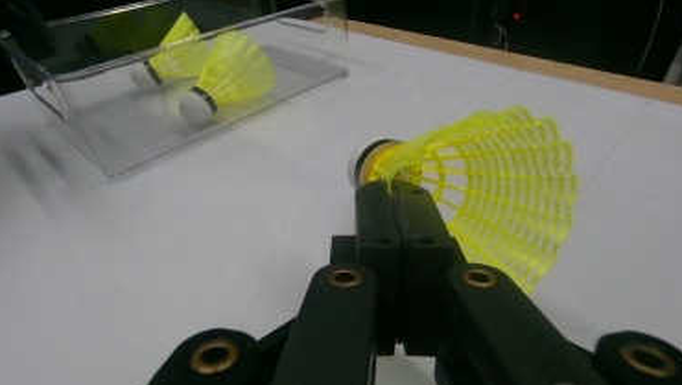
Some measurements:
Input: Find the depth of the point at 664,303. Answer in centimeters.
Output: 18 centimeters.
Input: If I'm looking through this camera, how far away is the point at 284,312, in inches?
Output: 7 inches.
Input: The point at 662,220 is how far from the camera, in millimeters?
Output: 223 millimeters.
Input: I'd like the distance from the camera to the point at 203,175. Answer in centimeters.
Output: 29 centimeters.
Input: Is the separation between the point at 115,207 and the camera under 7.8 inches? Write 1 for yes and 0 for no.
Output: 0
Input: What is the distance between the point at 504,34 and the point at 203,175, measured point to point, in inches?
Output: 70 inches.
